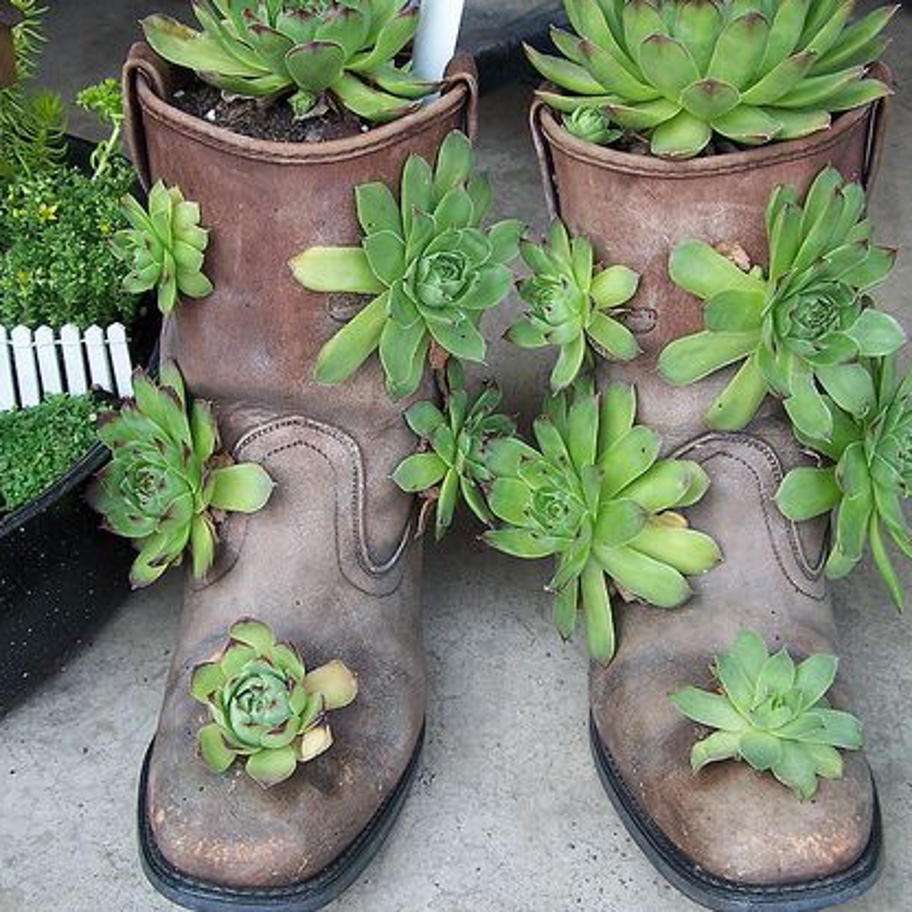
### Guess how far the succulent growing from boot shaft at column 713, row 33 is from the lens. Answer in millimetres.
Depth: 774 millimetres.

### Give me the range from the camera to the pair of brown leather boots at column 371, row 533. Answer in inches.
33.5 inches.

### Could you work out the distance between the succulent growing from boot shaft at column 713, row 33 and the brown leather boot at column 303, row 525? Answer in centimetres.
~24.0 centimetres

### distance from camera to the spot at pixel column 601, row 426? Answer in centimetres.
It's 84.2 centimetres away.

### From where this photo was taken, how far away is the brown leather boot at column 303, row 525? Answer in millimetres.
Maybe 837 millimetres.

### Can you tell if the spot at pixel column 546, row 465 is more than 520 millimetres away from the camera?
Yes.

